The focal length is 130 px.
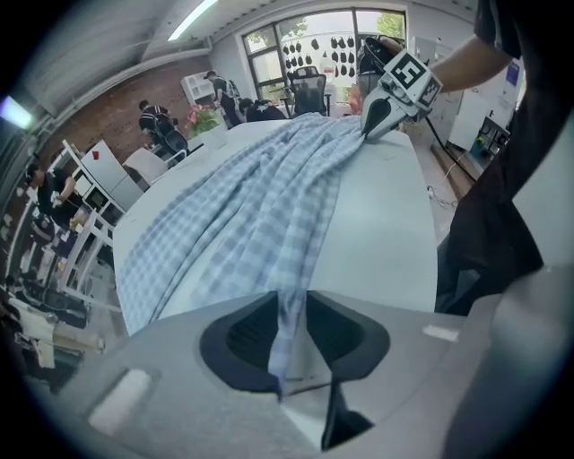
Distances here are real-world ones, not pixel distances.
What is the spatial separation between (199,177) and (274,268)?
0.287 metres

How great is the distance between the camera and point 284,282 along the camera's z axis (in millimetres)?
126

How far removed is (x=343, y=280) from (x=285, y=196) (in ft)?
0.383

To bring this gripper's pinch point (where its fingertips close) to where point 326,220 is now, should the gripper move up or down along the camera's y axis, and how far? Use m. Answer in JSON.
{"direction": "up", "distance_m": 0.058}

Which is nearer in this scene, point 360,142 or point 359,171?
point 359,171

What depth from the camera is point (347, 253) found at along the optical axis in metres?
0.125

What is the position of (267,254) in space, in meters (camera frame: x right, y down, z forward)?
(-0.022, 0.031, 0.139)

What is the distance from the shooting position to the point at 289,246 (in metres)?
0.135

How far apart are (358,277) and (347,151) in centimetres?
21.9

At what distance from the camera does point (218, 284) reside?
123 mm

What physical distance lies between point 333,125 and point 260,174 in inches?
10.61

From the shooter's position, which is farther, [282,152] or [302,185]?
[282,152]

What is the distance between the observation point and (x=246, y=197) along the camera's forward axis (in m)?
0.192

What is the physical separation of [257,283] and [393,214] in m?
0.176

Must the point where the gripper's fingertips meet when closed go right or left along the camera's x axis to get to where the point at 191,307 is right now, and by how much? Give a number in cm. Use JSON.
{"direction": "left", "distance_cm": 11.6}

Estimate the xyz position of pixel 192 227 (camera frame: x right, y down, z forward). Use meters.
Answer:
(-0.137, 0.003, 0.168)

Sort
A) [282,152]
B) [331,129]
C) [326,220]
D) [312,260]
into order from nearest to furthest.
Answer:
1. [312,260]
2. [326,220]
3. [282,152]
4. [331,129]

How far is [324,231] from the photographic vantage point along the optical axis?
0.144 metres

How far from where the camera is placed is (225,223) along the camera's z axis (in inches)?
6.74

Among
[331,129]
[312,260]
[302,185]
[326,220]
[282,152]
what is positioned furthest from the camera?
[331,129]

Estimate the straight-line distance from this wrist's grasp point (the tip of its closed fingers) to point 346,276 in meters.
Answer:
0.045

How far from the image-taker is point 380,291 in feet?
0.325

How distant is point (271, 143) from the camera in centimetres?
28.7

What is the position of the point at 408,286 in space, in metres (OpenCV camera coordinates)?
(0.111, 0.057, 0.095)

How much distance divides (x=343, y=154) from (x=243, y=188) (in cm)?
18.3

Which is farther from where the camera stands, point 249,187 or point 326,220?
point 249,187

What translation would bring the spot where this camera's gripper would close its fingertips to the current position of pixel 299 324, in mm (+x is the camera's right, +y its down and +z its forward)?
(1, 41, 0)
